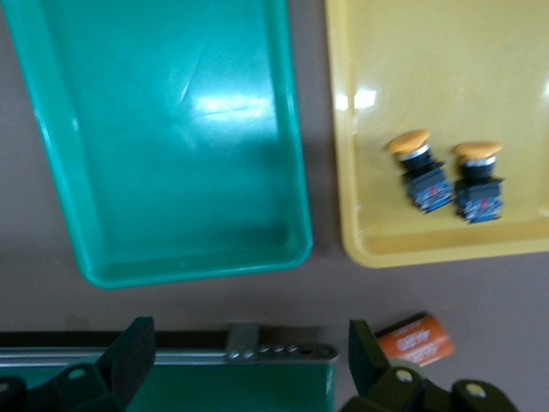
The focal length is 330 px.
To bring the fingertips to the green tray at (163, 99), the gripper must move 102 millimetres to the left, 148 millimetres up and 189 millimetres forward.
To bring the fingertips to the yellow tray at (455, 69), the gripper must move 188 millimetres to the right, 176 millimetres up and 180 millimetres forward.
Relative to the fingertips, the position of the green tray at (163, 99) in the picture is higher.
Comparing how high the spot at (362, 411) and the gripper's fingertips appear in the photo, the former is lower.
